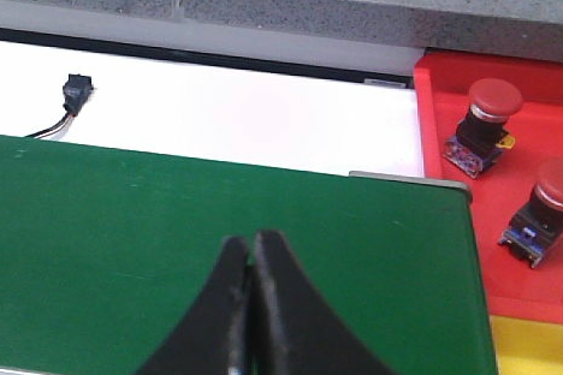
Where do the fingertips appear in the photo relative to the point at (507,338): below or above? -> Above.
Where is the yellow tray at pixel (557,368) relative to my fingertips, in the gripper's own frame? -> Right 19 cm; down 20 cm; forward 20 cm.
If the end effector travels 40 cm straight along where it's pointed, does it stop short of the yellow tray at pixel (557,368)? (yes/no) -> No.
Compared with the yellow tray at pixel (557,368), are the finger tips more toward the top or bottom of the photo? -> Top.
